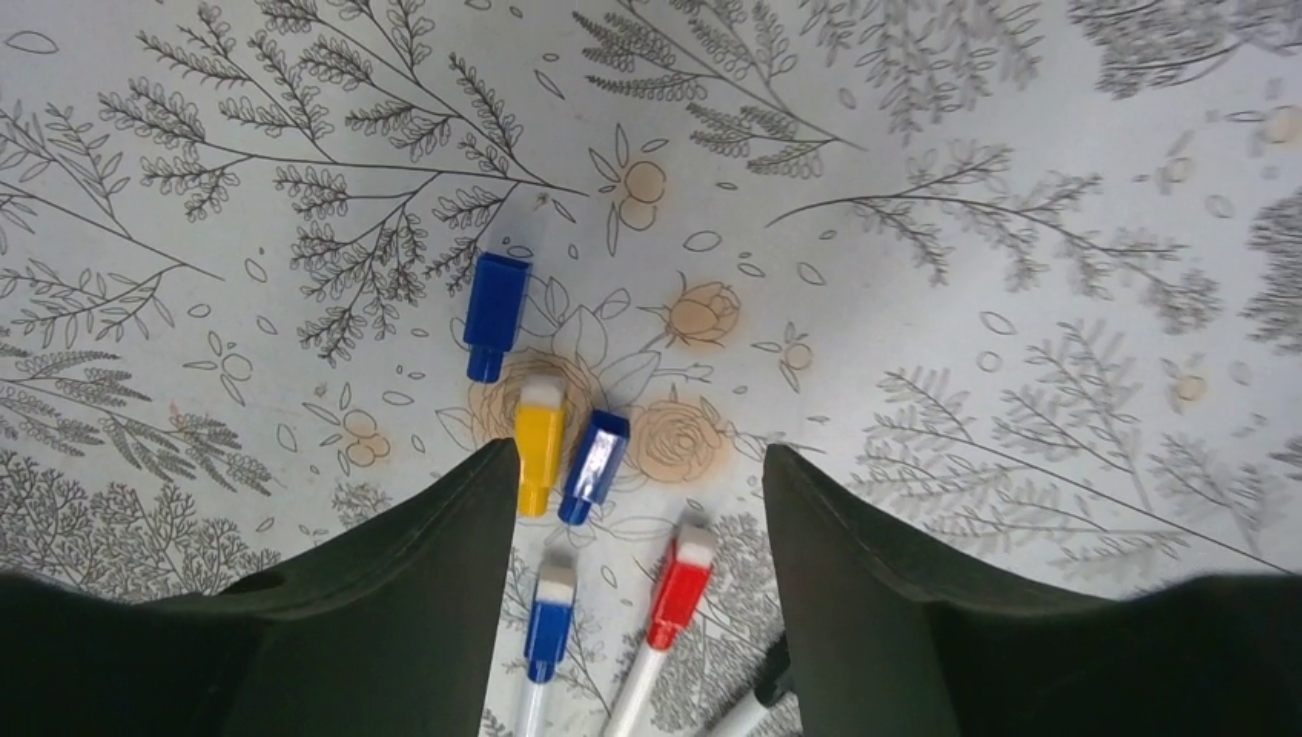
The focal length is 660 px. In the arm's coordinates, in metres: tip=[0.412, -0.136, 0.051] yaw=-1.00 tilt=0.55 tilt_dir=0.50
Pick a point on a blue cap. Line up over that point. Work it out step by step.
Blue cap: at (604, 444)
Where the gripper would land: (640, 393)
Gap right in the image ≈ -0.010 m
Gap up in the image ≈ -0.010 m
Image right, in the arm's axes = (cos(yaw), sin(yaw)) = (cos(-1.00), sin(-1.00)) = (0.540, -0.841)
Image up, in the arm's axes = (-sin(yaw), cos(yaw)) = (0.841, 0.540)
Move = gap right * image right + gap up * image up = -0.010 * (0.540, -0.841) + (-0.010) * (0.841, 0.540) = (-0.014, 0.003) m
New position = tip + move = (0.412, -0.136) + (-0.014, 0.003) = (0.398, -0.133) m
Distance to move = sqrt((-0.014)^2 + 0.003^2) = 0.014 m
Lined up already (within 0.02 m)? 0.014 < 0.02, so yes
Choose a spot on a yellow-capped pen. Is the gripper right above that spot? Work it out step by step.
Yellow-capped pen: at (539, 415)
Where the gripper would land: (640, 393)
Gap right in the image ≈ -0.027 m
Gap up in the image ≈ -0.002 m
Image right, in the arm's axes = (cos(yaw), sin(yaw)) = (cos(-1.00), sin(-1.00)) = (0.540, -0.841)
Image up, in the arm's axes = (-sin(yaw), cos(yaw)) = (0.841, 0.540)
Move = gap right * image right + gap up * image up = -0.027 * (0.540, -0.841) + (-0.002) * (0.841, 0.540) = (-0.016, 0.022) m
New position = tip + move = (0.412, -0.136) + (-0.016, 0.022) = (0.396, -0.114) m
Distance to move = sqrt((-0.016)^2 + 0.022^2) = 0.027 m
Lined up (within 0.02 m)? 0.027 >= 0.02, so no
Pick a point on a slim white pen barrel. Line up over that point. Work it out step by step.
Slim white pen barrel: at (634, 694)
Where the gripper would land: (640, 393)
Gap right in the image ≈ -0.002 m
Gap up in the image ≈ -0.103 m
Image right, in the arm's axes = (cos(yaw), sin(yaw)) = (cos(-1.00), sin(-1.00)) = (0.540, -0.841)
Image up, in the arm's axes = (-sin(yaw), cos(yaw)) = (0.841, 0.540)
Move = gap right * image right + gap up * image up = -0.002 * (0.540, -0.841) + (-0.103) * (0.841, 0.540) = (-0.088, -0.054) m
New position = tip + move = (0.412, -0.136) + (-0.088, -0.054) = (0.324, -0.190) m
Distance to move = sqrt((-0.088)^2 + (-0.054)^2) = 0.103 m
Lined up already (within 0.02 m)? 0.103 >= 0.02, so no
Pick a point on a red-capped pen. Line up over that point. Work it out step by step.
Red-capped pen: at (685, 576)
Where the gripper would land: (640, 393)
Gap right in the image ≈ 0.014 m
Gap up in the image ≈ -0.053 m
Image right, in the arm's axes = (cos(yaw), sin(yaw)) = (cos(-1.00), sin(-1.00)) = (0.540, -0.841)
Image up, in the arm's axes = (-sin(yaw), cos(yaw)) = (0.841, 0.540)
Move = gap right * image right + gap up * image up = 0.014 * (0.540, -0.841) + (-0.053) * (0.841, 0.540) = (-0.037, -0.040) m
New position = tip + move = (0.412, -0.136) + (-0.037, -0.040) = (0.375, -0.176) m
Distance to move = sqrt((-0.037)^2 + (-0.040)^2) = 0.054 m
Lined up already (within 0.02 m)? 0.054 >= 0.02, so no
